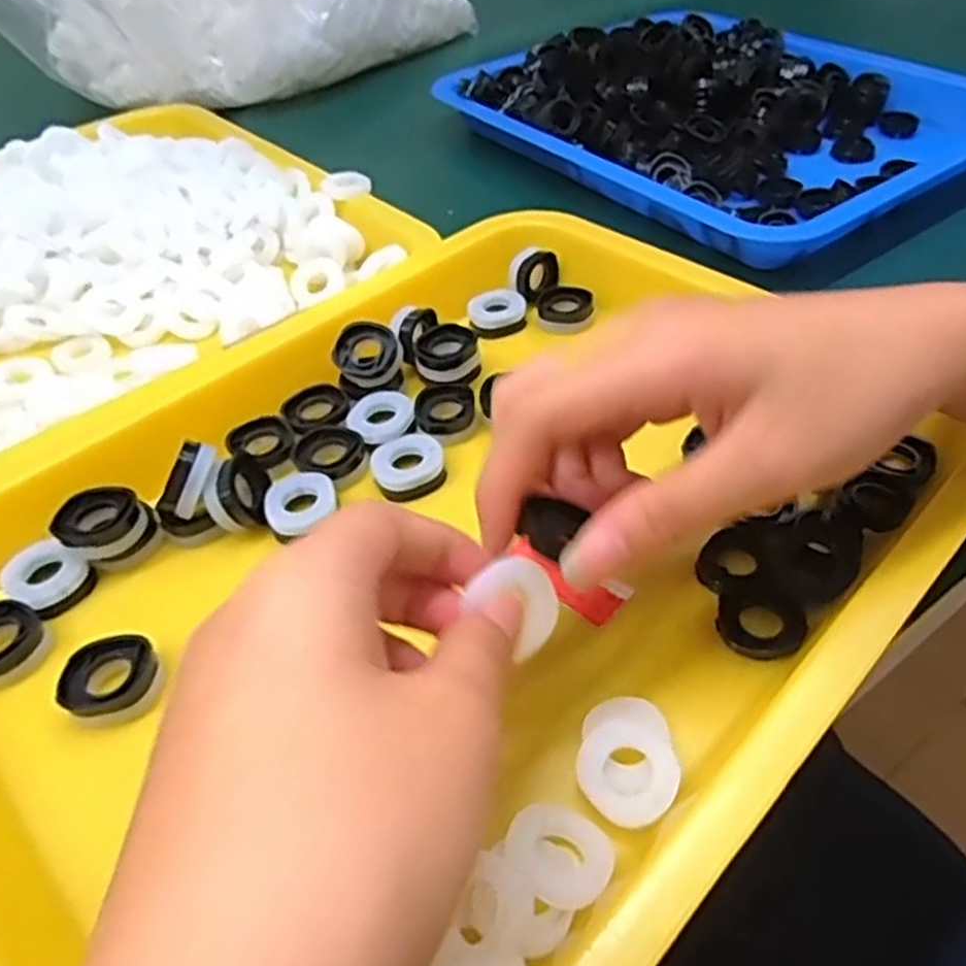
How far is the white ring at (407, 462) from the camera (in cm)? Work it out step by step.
Endpoints: (369, 464), (446, 464)
True span ≈ 2.9 cm
Span in the image = 446 − 369 = 77 px
Focal length ≈ 800 px
Distance from the camera = focal length × true span / span in the image = 800 × 2.9 / 77 = 30.1 cm
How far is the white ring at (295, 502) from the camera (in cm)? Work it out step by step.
Endpoints: (263, 504), (337, 504)
True span ≈ 2.7 cm
Span in the image = 337 − 263 = 74 px
Distance from the camera = focal length × true span / span in the image = 800 × 2.7 / 74 = 29.2 cm
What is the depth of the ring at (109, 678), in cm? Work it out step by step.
Endpoints: (56, 683), (163, 682)
True span ≈ 3.2 cm
Span in the image = √((163 − 56)² + (683 − 682)²) = 107 px
Distance from the camera = focal length × true span / span in the image = 800 × 3.2 / 107 = 23.9 cm
